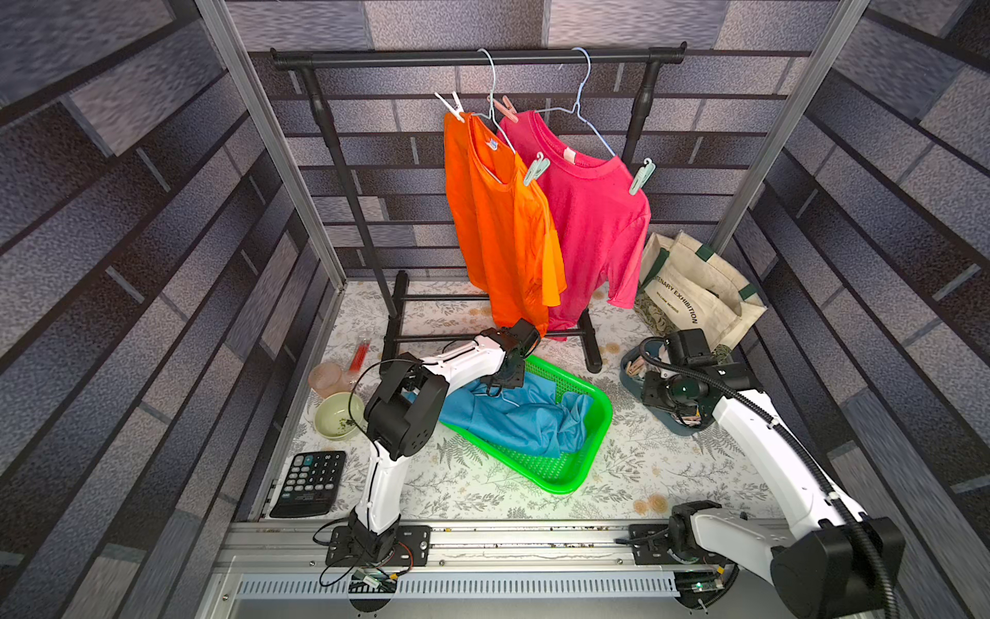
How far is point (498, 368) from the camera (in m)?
0.699
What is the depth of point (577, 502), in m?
0.811
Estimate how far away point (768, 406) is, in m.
0.512
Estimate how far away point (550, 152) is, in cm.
76.2
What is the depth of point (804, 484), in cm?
43.3
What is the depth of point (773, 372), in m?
0.923
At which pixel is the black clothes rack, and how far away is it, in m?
(587, 317), 1.113 m
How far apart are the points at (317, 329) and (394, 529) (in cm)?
69.7
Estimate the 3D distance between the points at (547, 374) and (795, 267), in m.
0.620
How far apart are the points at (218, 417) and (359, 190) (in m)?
0.637
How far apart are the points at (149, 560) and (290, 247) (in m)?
0.698
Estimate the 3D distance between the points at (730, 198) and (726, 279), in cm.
23.4
